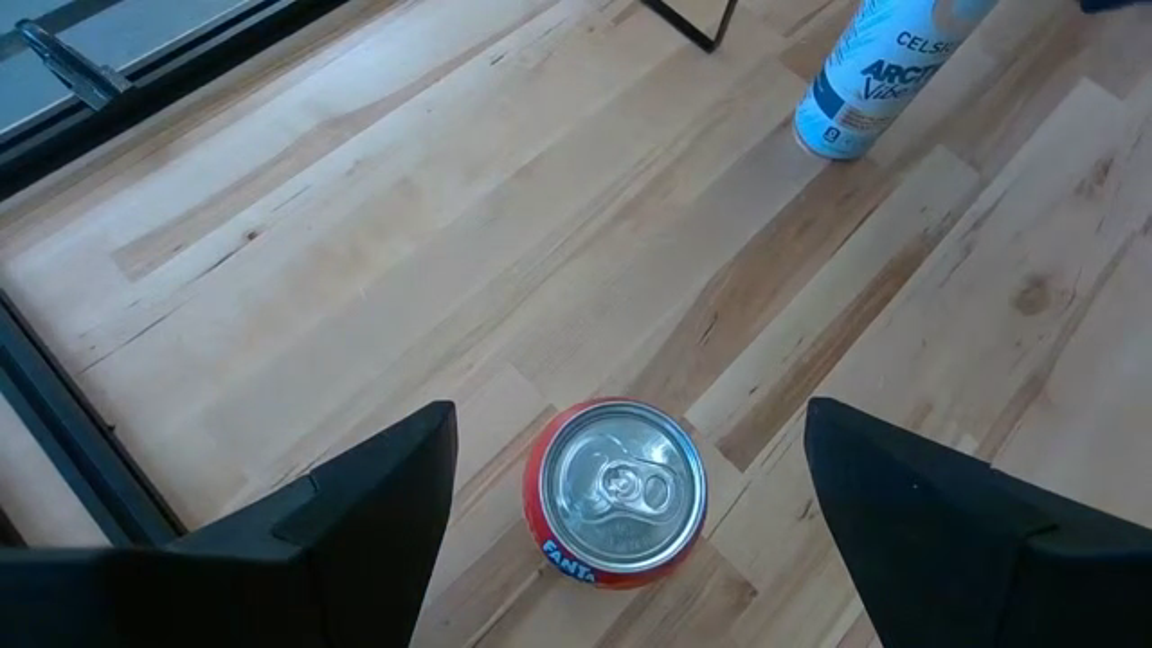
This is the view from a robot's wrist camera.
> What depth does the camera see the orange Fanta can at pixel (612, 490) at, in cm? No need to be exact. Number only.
19
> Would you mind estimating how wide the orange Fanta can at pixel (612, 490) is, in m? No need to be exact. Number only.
0.06
